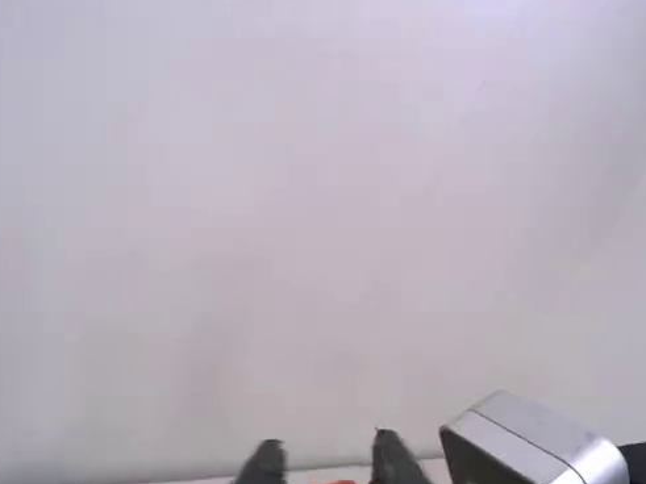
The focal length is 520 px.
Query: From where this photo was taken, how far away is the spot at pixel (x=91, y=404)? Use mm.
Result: Approximately 541 millimetres.
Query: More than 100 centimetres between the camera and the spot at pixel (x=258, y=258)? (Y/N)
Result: N
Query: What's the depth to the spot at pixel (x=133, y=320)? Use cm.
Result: 52.8 centimetres, roughly.
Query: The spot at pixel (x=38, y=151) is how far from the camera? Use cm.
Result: I'd estimate 42.4 centimetres.
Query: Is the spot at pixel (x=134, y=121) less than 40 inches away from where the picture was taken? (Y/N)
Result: Y
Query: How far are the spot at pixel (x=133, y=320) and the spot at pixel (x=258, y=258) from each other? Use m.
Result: I get 0.147 metres.
